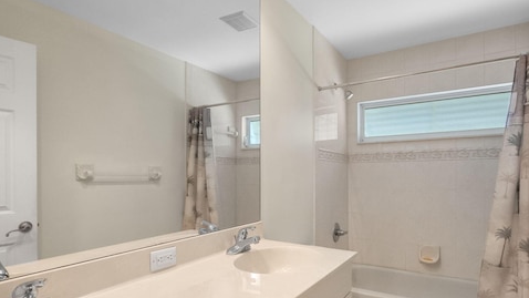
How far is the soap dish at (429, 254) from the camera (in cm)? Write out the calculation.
Edge pixels: (418, 255), (440, 255)
Actual size ≈ 18.3 cm
Size in the image = 440 - 418 = 22 px
Focal length ≈ 300 px
Depth = focal length × actual size / size in the image = 300 × 18.3 / 22 = 249.5 cm
